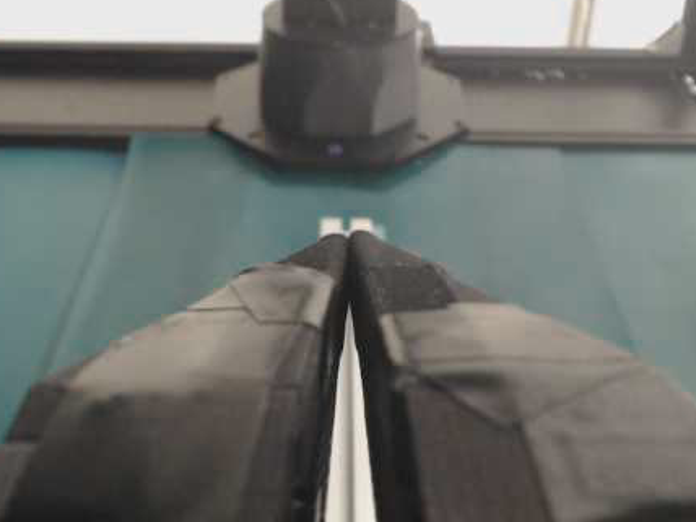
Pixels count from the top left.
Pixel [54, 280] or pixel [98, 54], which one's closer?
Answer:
pixel [54, 280]
